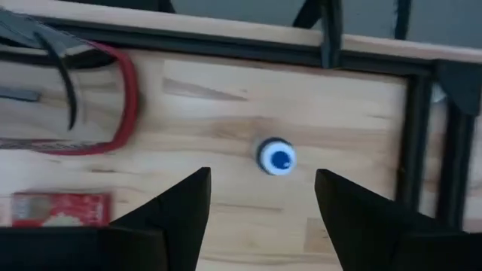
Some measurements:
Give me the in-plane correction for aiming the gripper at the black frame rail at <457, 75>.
24.8 cm to the right and 2.2 cm up.
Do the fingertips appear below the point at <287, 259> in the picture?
No.
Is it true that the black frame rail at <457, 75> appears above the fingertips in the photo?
Yes.
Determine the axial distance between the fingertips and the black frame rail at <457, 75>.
20.1 cm.
